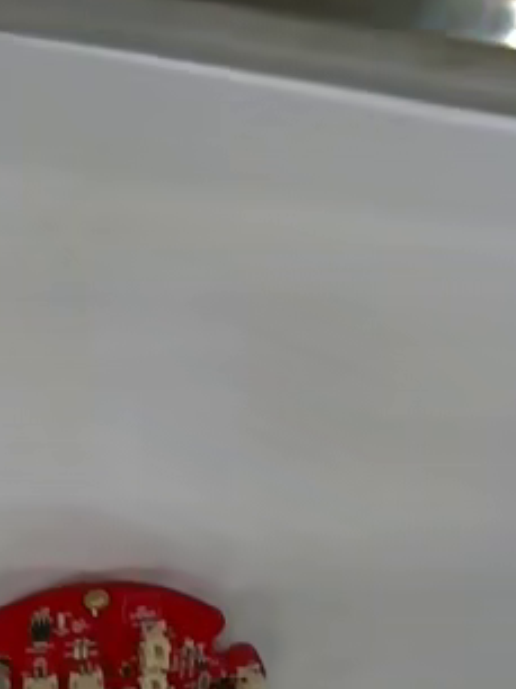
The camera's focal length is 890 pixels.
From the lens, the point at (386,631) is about 0.251 metres away.
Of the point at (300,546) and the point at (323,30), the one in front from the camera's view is the point at (323,30).
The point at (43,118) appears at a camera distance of 0.197 metres.
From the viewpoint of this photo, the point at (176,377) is 0.218 metres away.
